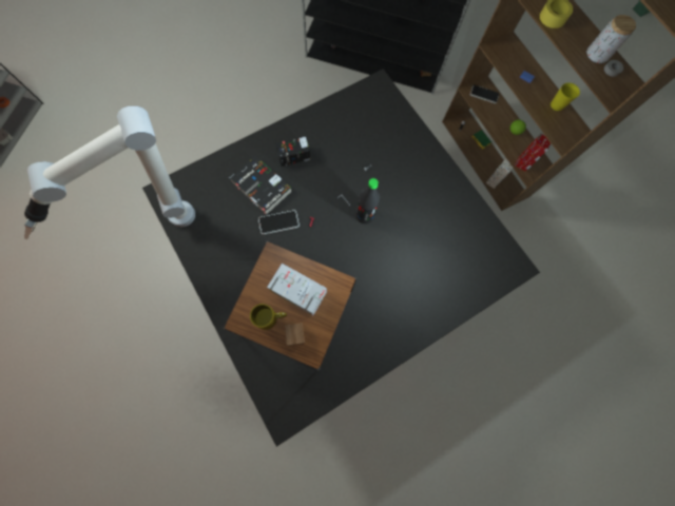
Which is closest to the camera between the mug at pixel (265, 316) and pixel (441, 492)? The mug at pixel (265, 316).
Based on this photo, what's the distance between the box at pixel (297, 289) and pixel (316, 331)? 15cm.
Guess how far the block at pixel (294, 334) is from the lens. 118cm.
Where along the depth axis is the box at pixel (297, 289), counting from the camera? 120cm.
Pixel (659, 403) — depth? 201cm.
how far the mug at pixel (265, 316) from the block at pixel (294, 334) 12cm.
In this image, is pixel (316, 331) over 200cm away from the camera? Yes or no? No.
